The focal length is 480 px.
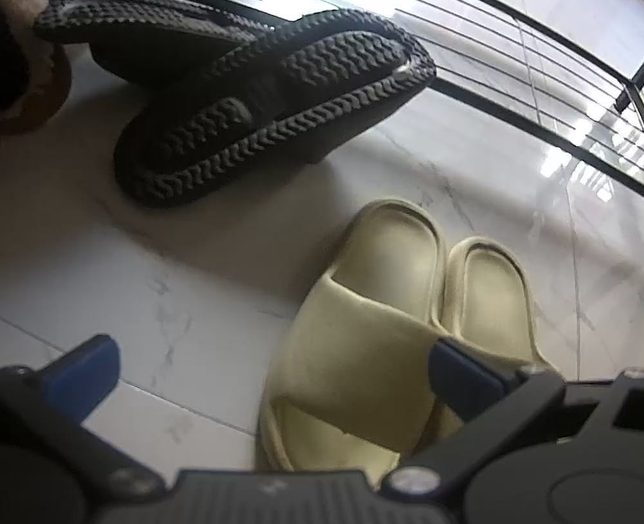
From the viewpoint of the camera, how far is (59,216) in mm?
318

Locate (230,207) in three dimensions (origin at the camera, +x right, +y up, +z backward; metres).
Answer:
(-0.071, 0.042, -0.367)

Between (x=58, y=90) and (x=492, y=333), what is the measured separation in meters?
0.42

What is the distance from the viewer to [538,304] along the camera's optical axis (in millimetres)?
417

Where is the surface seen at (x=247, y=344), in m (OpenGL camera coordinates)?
(-0.049, -0.055, -0.317)

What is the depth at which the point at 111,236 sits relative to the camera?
0.32 metres

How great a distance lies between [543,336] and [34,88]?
492 millimetres

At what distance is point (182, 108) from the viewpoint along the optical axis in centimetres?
34.9

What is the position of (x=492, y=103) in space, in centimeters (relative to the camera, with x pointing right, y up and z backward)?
(18.6, 16.5, -47.4)

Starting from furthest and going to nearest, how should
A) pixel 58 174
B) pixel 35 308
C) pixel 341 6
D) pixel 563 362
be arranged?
pixel 341 6 > pixel 563 362 > pixel 58 174 > pixel 35 308

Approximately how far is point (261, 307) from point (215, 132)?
0.442ft

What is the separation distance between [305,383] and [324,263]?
104 mm

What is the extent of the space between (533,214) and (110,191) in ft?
1.36

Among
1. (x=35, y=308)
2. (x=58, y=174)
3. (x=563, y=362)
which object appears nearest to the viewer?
(x=35, y=308)

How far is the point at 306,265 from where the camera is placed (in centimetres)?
36.1

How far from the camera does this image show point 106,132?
36.8cm

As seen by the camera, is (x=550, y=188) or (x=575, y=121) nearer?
(x=550, y=188)

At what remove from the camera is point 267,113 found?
35.6cm

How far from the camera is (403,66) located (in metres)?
0.38

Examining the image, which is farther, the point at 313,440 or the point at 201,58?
the point at 201,58

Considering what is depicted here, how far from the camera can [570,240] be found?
477mm

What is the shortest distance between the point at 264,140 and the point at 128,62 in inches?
5.07

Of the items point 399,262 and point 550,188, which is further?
point 550,188
